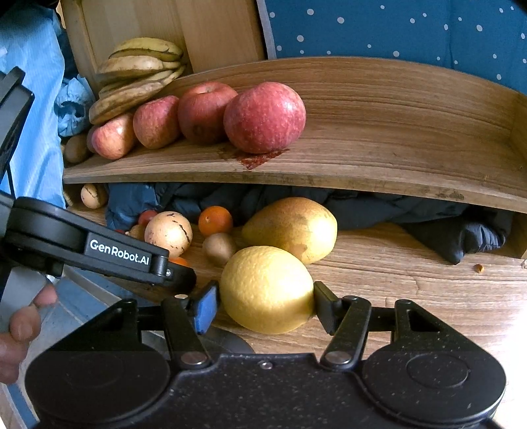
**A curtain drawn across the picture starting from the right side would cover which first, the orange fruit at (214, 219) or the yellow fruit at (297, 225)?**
The yellow fruit.

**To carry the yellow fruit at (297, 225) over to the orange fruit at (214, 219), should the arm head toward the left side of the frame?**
Yes.

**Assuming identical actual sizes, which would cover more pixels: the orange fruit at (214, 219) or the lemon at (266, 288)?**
The lemon.

